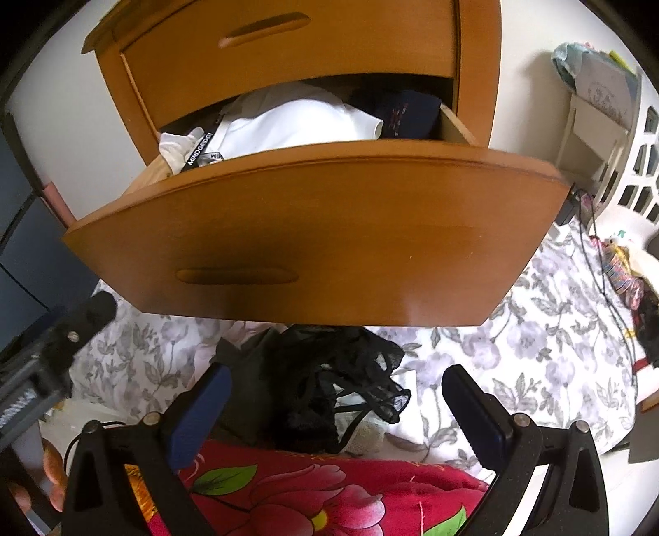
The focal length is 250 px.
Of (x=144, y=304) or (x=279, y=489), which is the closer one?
(x=279, y=489)

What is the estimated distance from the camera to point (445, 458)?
0.226m

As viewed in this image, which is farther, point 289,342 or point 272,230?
point 289,342

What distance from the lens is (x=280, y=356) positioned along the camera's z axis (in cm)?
25.3

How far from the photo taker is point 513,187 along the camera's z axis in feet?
0.263

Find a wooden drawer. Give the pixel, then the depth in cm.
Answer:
(313, 235), 12.2 cm

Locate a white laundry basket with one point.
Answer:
(634,165)

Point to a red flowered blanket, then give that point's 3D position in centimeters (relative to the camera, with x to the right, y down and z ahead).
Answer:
(329, 495), at (-0.2, 10.0, 9.3)

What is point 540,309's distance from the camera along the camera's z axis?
298 millimetres

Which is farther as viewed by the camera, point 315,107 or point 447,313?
point 315,107

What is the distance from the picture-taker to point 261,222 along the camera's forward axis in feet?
0.382

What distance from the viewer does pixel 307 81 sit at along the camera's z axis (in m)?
0.266

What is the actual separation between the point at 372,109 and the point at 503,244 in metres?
0.256

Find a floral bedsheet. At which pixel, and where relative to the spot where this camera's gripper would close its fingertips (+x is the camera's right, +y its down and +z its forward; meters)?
(547, 330), offset (0.324, 0.025, 0.149)

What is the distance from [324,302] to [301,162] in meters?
0.106

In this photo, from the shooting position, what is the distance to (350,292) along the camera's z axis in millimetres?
163

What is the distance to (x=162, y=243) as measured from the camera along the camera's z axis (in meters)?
0.135

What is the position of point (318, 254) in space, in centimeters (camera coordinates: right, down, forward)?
(-0.8, -1.9, 13.3)

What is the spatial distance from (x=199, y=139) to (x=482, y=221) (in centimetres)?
35.2

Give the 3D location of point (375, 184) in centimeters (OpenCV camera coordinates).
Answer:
(1.6, -4.2, 9.3)

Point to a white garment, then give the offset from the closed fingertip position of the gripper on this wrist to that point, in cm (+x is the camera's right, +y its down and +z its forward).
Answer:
(296, 124), offset (-4.2, -21.8, 10.3)

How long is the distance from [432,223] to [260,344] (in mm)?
217

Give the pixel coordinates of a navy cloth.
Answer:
(412,114)
